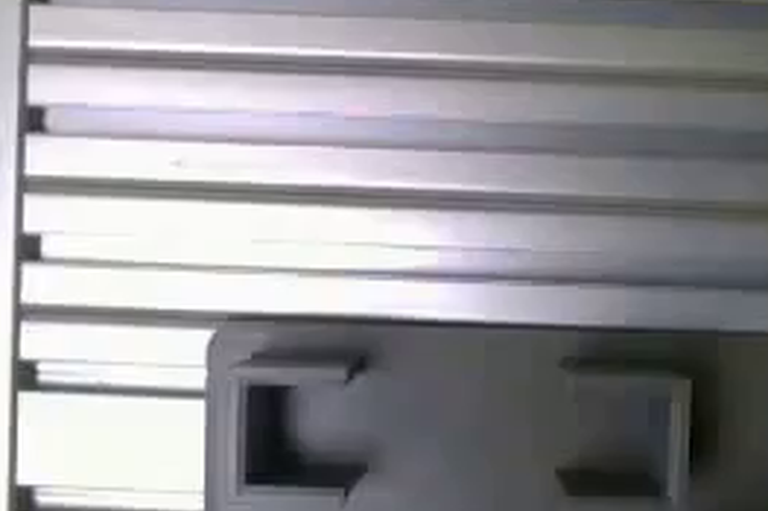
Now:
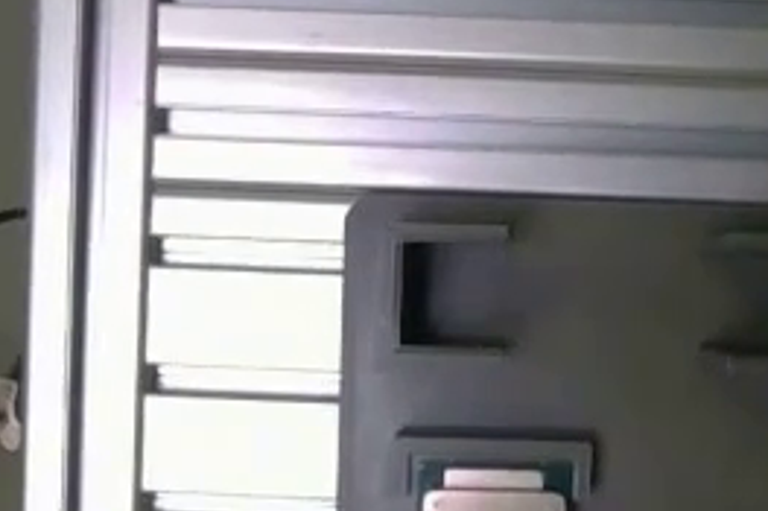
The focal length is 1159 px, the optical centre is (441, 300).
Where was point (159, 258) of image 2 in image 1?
[31, 380]
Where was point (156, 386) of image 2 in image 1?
[28, 507]
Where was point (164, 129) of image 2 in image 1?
[34, 256]
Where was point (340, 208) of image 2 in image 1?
[204, 333]
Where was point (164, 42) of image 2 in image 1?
[33, 171]
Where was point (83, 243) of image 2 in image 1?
out of view
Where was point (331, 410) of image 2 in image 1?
out of view
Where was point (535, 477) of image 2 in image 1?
out of view
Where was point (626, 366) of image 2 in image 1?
[483, 490]
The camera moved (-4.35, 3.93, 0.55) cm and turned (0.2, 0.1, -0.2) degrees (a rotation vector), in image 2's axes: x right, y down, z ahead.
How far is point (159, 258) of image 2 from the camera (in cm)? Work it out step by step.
Same point in image 1: (31, 380)
Lens distortion: small
Without the rotation = (31, 380) rotated by (-0.2, -0.1, 0.2) degrees = (28, 383)
Shift in x = 28 - 159 = -131 px
Pixels from centre = 28 - 441 = -413 px
Depth = (focal length · move right - pixels from centre · move ahead) / shift = (1159 · (-4.35) - (-413) · 0.55) / (-131) = (-5041.65 - (-227.15)) / (-131) = -4814.5 / (-131) = 36.8 cm
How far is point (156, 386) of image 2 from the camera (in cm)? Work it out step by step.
Same point in image 1: (28, 507)
Lens distortion: small
Without the rotation = (28, 507) rotated by (-0.2, -0.1, 0.2) degrees = (25, 510)
Shift in x = 25 - 156 = -131 px
Pixels from centre = 25 - 441 = -416 px
Depth = (focal length · move right - pixels from centre · move ahead) / shift = (1159 · (-4.35) - (-416) · 0.55) / (-131) = (-5041.65 - (-228.8)) / (-131) = -4812.85 / (-131) = 36.7 cm
